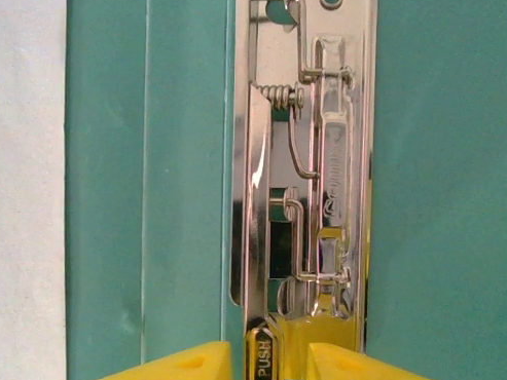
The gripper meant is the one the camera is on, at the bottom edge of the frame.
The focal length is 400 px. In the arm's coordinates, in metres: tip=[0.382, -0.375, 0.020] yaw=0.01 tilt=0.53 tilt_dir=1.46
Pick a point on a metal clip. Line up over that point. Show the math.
Metal clip: pixel (303, 75)
Where the gripper would land: (271, 362)
Error right in the image ≈ 0.006 m
Error up in the image ≈ 0.067 m
Image right, in the arm's axes = (cos(yaw), sin(yaw)) = (cos(0.01), sin(0.01)) = (1.000, 0.010)
Image up, in the arm's axes = (-sin(yaw), cos(yaw)) = (-0.010, 1.000)
Move = error right × image right + error up × image up = 0.006 × (1.000, 0.010) + 0.067 × (-0.010, 1.000) = (0.005, 0.067) m
Target = tip + move = (0.382, -0.375) + (0.005, 0.067) = (0.387, -0.308) m
Distance to move = √(0.005² + 0.067²) = 0.067 m
Lined up already (within 0.02 m)? 0.067 ≥ 0.02, so no
